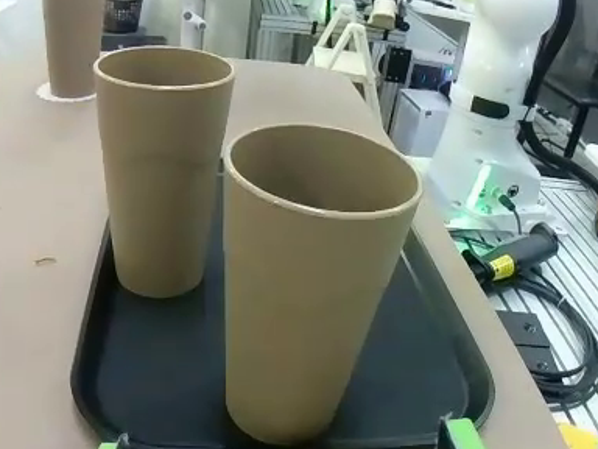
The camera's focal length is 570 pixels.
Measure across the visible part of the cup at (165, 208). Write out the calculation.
True size ~ 16.7 cm
Edge pixels: (165, 47), (165, 296)
Size in pixels = 296 - 47 = 249 px
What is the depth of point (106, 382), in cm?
31.1
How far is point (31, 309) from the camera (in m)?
0.36
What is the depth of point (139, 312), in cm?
36.2
